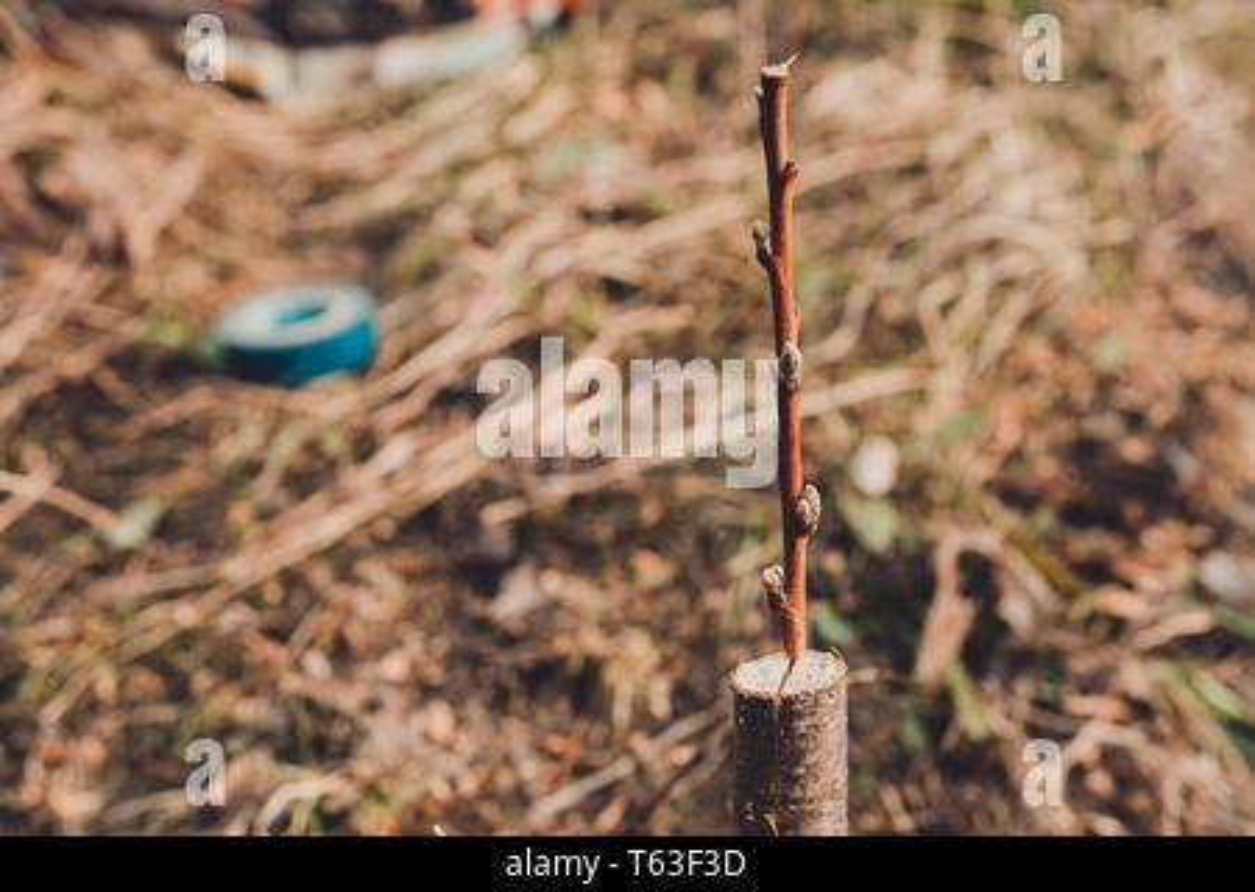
For point column 609, row 268 and the thin brown twig near column 787, row 360, which is farther from the camera? -> point column 609, row 268
What's the straight distance from the thin brown twig near column 787, row 360 over to point column 347, row 734 in mm? -> 226
Could you estimate how much farther the blue tape roll near column 297, row 333 is from the camera than point column 347, row 734 in mm? -> 116
what depth is point column 149, row 241 at
In mm, please. -> 689
Checking: how far is the blue tape roll near column 297, row 333 from point column 609, row 268 in mm? -> 125
does the camera sit more than 1000 mm from point column 506, row 413
(yes/no) -> no
If you measured straight from point column 506, row 413 to point column 149, row 241 with a ruler, what would you get in mm? -> 203
